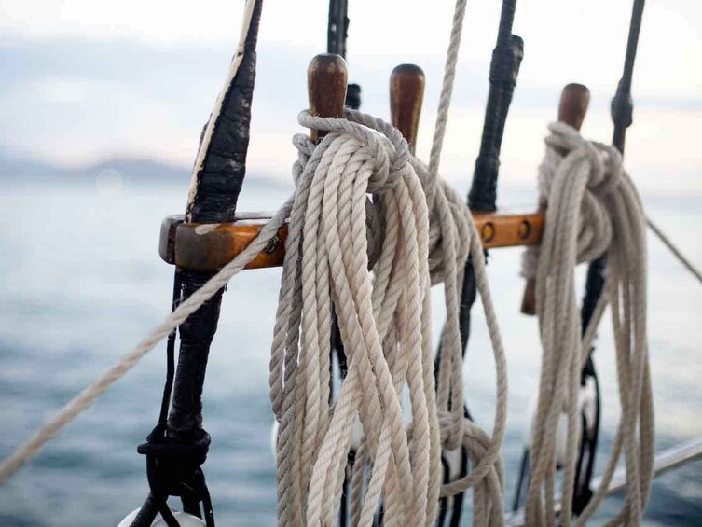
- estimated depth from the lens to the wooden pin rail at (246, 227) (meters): 1.45
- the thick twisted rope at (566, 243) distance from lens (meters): 1.87
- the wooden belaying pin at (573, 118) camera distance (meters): 1.94
